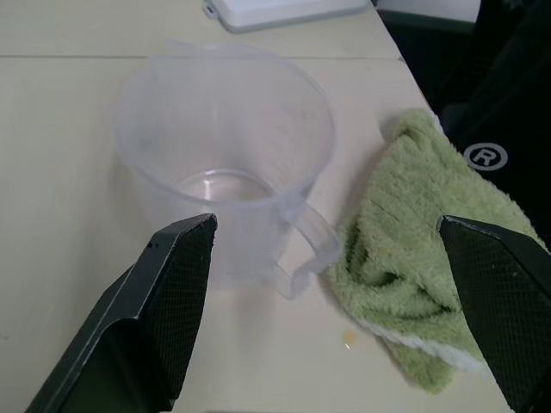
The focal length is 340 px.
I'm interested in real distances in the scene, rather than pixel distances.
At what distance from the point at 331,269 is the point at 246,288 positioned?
0.051 meters

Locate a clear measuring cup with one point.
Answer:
(225, 163)

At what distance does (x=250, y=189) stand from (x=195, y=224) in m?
0.144

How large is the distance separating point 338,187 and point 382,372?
0.125m

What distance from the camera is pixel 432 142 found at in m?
0.246

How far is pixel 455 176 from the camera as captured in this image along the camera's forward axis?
8.61 inches

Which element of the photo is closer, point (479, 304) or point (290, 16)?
point (479, 304)

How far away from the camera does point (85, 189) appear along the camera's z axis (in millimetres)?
215

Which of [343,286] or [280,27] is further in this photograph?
[280,27]

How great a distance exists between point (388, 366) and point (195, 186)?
0.518 ft

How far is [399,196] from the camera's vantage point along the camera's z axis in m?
0.207

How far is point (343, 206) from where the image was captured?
0.243m

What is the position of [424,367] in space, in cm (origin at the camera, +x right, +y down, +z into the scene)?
(8.0, 8.7, 18.1)

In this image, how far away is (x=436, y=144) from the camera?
0.244m

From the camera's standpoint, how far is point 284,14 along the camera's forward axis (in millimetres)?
366

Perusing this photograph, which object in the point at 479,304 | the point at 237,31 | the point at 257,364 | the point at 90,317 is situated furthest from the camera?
the point at 237,31

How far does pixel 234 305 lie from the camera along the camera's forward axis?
19.4 centimetres

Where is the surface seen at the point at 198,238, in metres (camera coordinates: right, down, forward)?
(-0.018, 0.008, 0.085)
